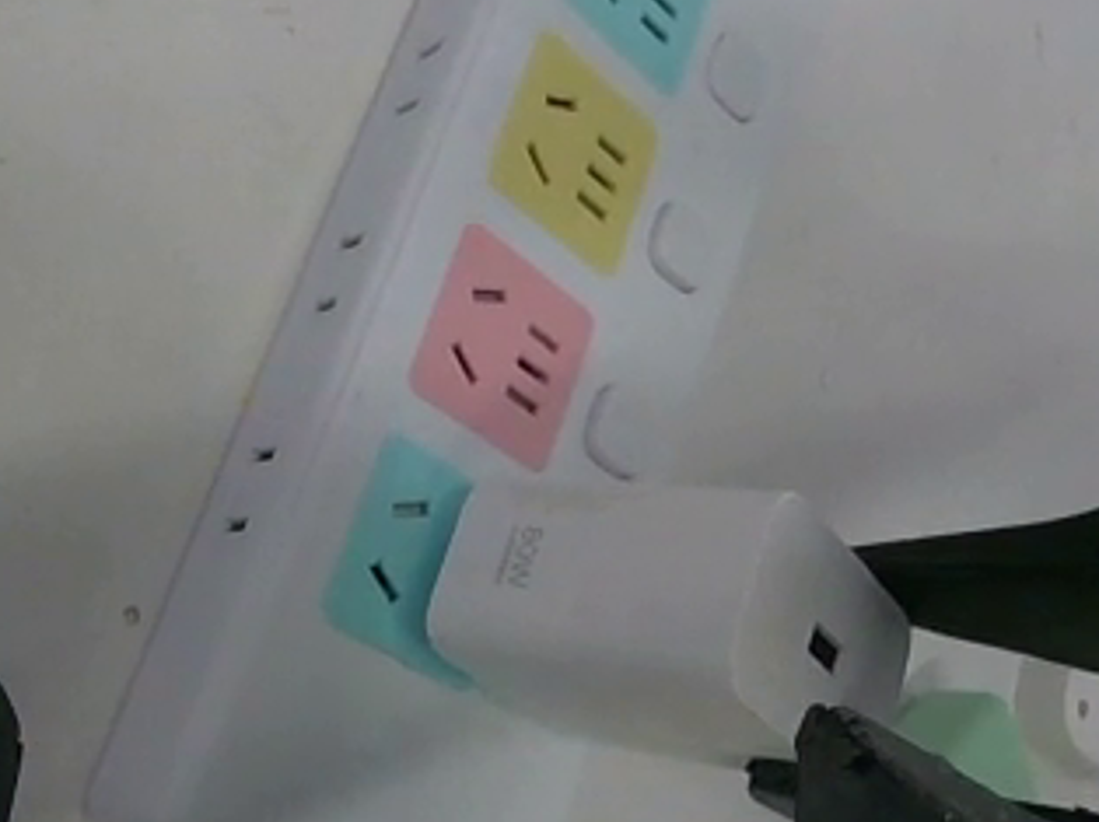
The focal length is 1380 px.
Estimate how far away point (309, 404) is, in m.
0.229
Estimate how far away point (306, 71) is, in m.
0.254
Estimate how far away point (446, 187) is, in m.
0.240
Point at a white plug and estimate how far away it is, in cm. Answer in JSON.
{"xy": [663, 620], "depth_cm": 19.4}
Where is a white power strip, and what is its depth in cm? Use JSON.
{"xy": [533, 236], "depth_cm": 25.0}
